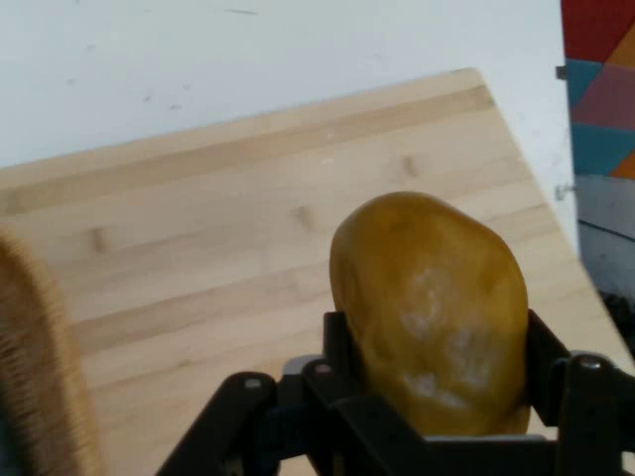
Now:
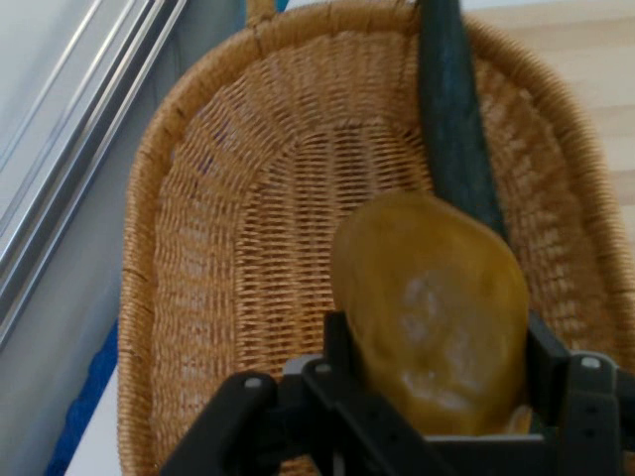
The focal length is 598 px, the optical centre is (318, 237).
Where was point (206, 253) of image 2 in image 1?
out of view
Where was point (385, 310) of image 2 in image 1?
moved
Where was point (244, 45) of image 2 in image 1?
out of view
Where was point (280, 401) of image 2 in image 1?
on the gripper
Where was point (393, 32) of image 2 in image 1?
out of view
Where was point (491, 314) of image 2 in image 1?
moved
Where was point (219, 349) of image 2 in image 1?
out of view
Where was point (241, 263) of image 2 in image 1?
out of view
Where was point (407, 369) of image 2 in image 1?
moved
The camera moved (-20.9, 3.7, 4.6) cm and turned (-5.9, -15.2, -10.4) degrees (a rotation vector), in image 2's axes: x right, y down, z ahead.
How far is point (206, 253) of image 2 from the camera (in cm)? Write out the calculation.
In image 1: out of view, so can't triangulate
Depth by eye ≈ 37.5 cm
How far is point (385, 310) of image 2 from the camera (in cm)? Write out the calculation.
In image 1: it moved, so can't triangulate
Depth by eye ≈ 15.8 cm
